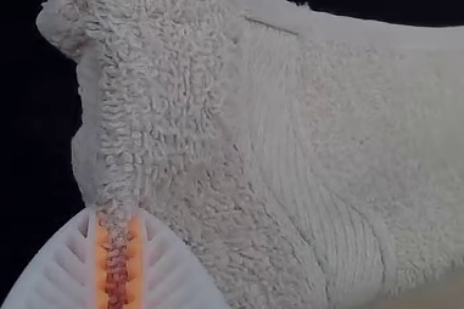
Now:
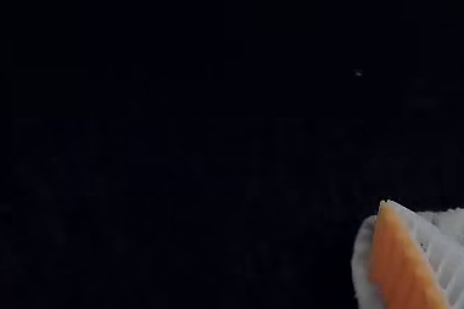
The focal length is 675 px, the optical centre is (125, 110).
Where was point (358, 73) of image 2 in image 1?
out of view
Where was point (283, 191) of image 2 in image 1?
out of view
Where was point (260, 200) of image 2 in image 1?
out of view
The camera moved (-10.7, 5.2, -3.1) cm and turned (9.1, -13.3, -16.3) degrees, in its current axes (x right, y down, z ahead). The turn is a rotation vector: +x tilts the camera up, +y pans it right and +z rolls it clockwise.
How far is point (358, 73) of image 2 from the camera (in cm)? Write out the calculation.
Same point in image 1: out of view, so can't triangulate
Estimated depth: about 27.5 cm
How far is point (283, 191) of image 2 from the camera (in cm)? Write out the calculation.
Same point in image 1: out of view, so can't triangulate
Estimated depth: about 23.7 cm
